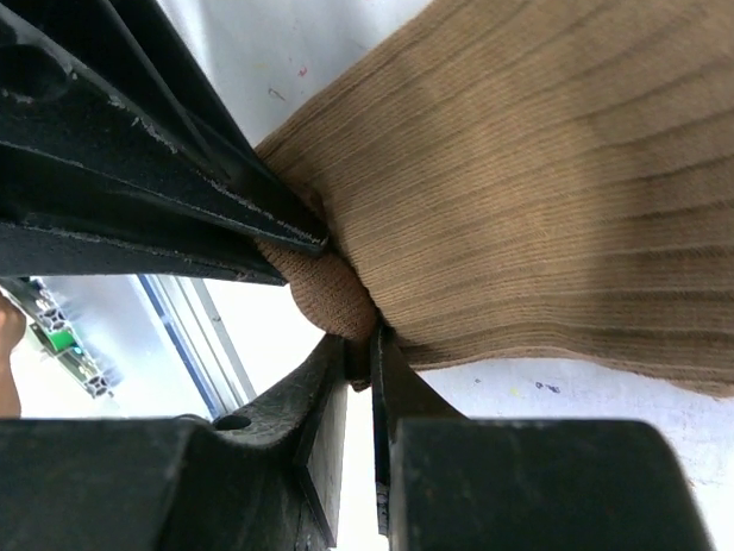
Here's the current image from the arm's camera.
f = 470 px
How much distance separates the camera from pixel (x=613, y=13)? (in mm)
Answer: It's 63 mm away.
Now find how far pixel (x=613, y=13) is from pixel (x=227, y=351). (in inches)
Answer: I'd say 10 in.
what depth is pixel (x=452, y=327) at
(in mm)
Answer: Depth: 118 mm.
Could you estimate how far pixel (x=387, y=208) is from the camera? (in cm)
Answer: Approximately 11 cm.
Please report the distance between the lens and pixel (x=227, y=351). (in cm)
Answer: About 28 cm.
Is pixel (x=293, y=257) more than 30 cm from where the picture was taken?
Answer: No
